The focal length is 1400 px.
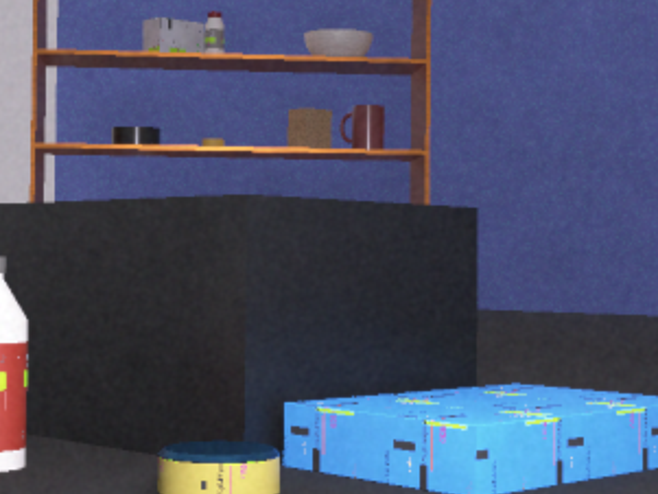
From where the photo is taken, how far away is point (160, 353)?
3.909 feet

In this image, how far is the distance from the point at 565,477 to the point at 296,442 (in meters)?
0.215

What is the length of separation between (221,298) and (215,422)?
102mm

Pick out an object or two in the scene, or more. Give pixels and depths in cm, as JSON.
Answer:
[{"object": "box", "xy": [492, 438], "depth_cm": 100.2}, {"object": "can", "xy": [219, 473], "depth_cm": 93.8}]

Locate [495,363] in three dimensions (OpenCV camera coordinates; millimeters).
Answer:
(278, 196, 2342)

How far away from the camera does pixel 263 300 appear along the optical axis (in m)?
1.132

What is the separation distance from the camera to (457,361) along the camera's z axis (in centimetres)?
131.3

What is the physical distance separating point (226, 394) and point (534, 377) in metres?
1.023

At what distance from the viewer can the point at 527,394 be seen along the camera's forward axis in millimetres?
1231

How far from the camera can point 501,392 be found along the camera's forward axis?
49.18 inches

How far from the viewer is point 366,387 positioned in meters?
1.221

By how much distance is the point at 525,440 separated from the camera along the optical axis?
1.028 metres

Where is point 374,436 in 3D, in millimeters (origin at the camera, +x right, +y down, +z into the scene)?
(35, 143, 1061)

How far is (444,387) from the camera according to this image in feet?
4.262
